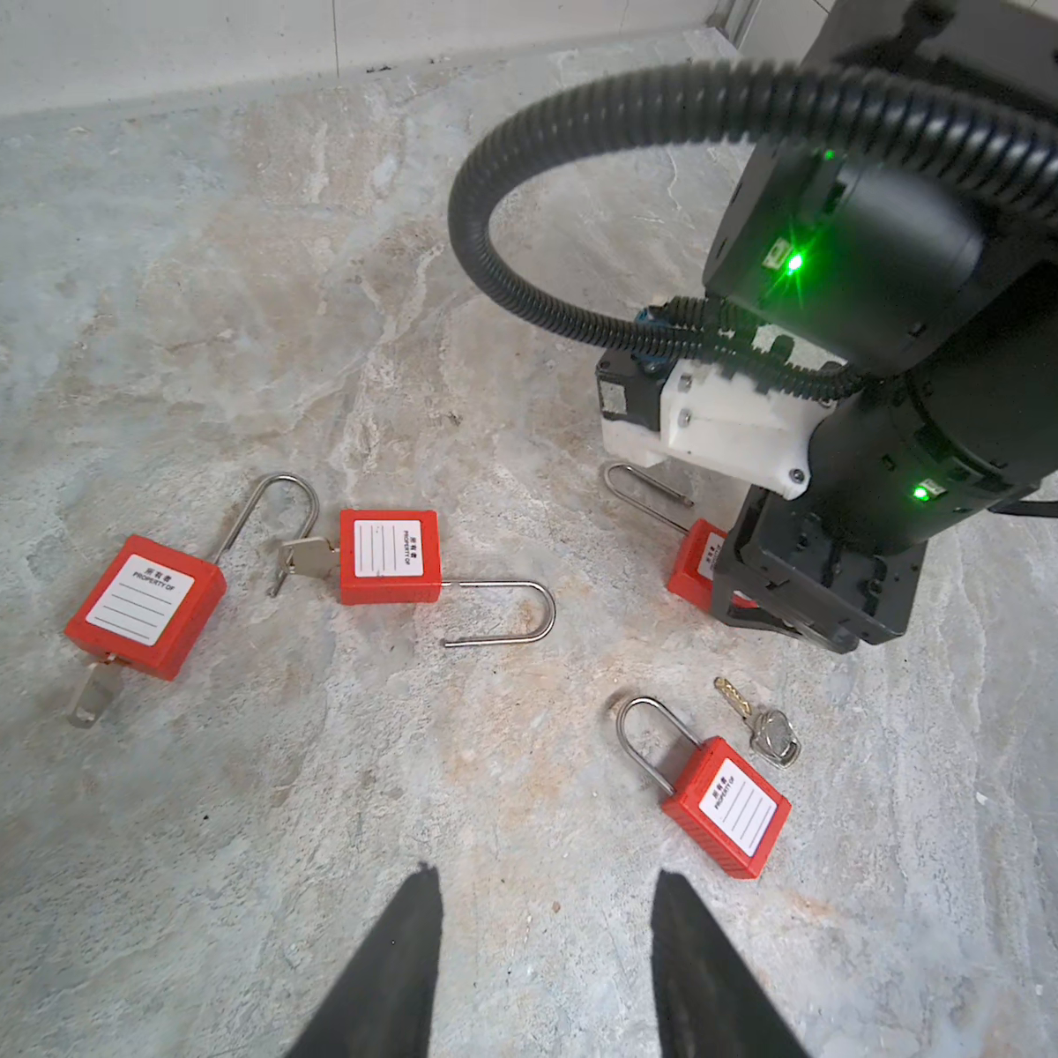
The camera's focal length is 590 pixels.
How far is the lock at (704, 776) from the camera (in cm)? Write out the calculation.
Actual size ≈ 4.2 cm
Edge pixels: (667, 815), (732, 747)
Size in pixels = sqrt((732 - 667)^2 + (815 - 747)^2) = 94 px
Depth = focal length * actual size / size in pixels = 590 * 4.2 / 94 = 26.4 cm
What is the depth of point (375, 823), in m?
0.248
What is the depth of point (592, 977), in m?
0.245
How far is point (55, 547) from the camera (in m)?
0.260
